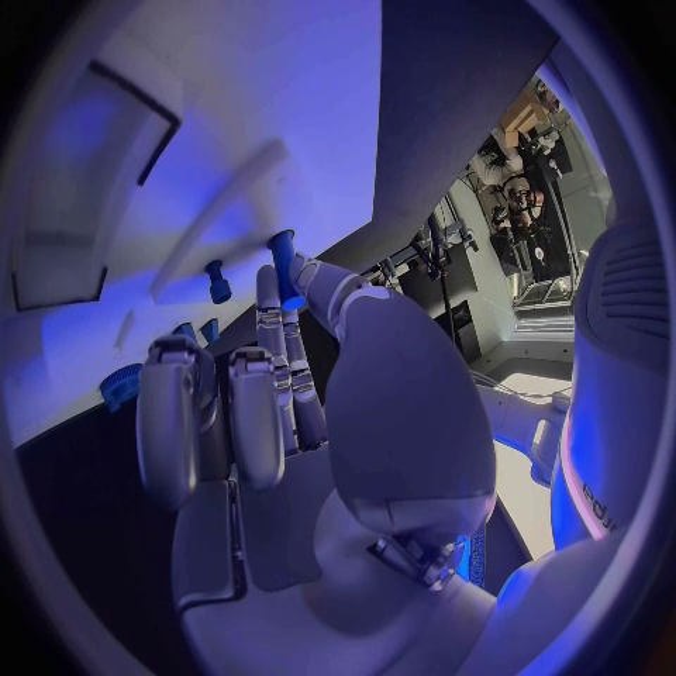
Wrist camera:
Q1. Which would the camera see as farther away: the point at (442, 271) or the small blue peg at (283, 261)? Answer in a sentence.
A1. Of the point at (442, 271) and the small blue peg at (283, 261), the more distant from the viewpoint is the point at (442, 271).

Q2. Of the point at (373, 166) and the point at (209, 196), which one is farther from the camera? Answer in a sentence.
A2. Of the point at (209, 196) and the point at (373, 166), the one sitting further away is the point at (373, 166).

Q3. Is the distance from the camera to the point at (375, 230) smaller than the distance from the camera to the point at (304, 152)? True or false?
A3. false

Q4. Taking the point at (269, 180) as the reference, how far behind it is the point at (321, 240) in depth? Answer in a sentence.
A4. Seen from the camera, the point at (321, 240) lies further off than the point at (269, 180) by about 11.0 centimetres.

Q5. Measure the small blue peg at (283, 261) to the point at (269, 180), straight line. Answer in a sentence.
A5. distance from the small blue peg at (283, 261) to the point at (269, 180) is roughly 4.7 centimetres

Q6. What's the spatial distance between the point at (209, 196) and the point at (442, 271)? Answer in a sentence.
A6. Going straight from the point at (209, 196) to the point at (442, 271) covers 82.3 centimetres.

